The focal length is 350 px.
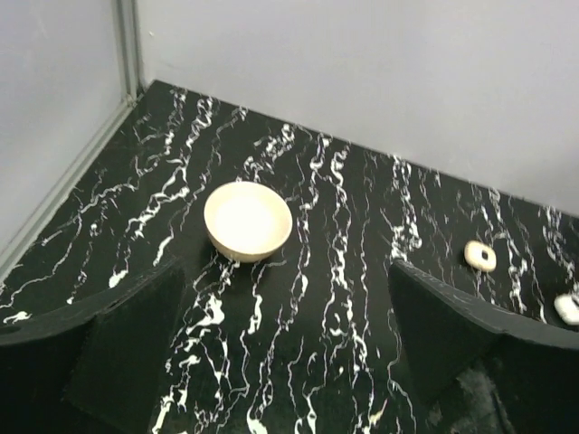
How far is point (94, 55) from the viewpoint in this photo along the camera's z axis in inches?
20.58

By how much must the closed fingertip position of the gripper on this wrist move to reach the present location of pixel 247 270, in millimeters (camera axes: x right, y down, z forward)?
(-57, 50, 334)

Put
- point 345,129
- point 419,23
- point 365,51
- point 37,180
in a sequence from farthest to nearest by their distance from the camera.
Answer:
1. point 345,129
2. point 365,51
3. point 419,23
4. point 37,180

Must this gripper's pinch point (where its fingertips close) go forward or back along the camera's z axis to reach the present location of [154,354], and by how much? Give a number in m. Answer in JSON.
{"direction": "back", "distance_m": 0.034}

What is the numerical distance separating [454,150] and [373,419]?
20.34 inches

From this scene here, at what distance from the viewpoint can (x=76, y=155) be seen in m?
0.520

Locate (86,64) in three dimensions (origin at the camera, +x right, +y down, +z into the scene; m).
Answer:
(-0.298, -0.227, 0.509)

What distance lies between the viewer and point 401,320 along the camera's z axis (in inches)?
5.25

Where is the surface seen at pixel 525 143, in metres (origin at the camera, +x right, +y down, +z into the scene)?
(0.438, -0.144, 0.653)

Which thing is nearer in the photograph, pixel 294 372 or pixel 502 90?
pixel 294 372

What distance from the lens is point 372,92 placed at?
2.039 feet

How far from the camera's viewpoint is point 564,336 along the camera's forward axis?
0.071 meters

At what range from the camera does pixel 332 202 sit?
0.601m

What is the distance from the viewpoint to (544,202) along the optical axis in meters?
0.761

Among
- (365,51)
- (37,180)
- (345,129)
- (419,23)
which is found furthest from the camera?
(345,129)

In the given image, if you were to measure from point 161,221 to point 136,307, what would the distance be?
16.35 inches

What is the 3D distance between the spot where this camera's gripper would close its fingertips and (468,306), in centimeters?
7.5

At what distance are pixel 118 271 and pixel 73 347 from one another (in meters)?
0.402

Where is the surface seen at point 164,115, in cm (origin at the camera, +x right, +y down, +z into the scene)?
(-22.2, -18.5, 61.7)

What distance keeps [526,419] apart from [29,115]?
538 millimetres

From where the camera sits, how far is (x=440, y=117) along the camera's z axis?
0.639 meters

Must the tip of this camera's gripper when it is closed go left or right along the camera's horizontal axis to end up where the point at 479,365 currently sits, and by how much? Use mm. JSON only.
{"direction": "right", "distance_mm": 45}

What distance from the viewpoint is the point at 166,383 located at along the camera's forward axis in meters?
0.378

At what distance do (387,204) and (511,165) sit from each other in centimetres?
28.6

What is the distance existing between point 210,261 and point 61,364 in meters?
0.413

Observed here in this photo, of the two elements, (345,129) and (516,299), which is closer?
(516,299)

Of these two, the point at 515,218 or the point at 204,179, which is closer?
the point at 204,179
